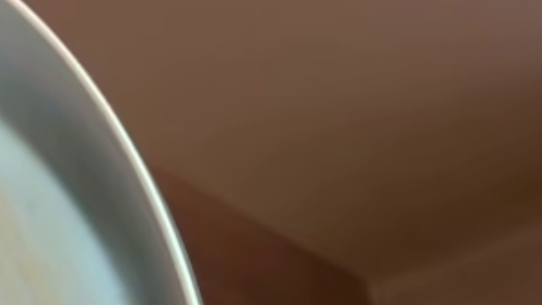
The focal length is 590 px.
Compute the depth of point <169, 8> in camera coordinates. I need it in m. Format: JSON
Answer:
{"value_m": 0.416}
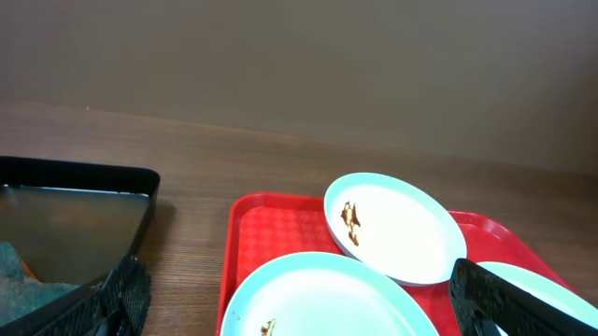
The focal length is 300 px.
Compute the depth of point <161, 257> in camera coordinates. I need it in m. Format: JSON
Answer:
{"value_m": 0.299}
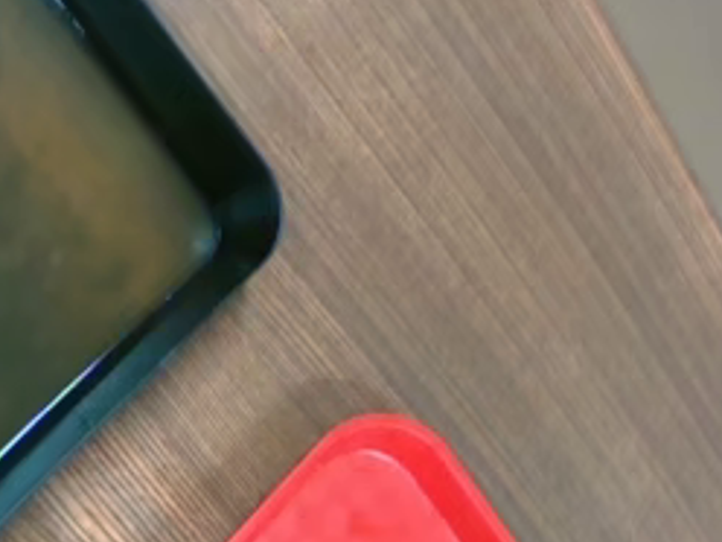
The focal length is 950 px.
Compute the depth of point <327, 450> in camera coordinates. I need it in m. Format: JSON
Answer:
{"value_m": 0.366}
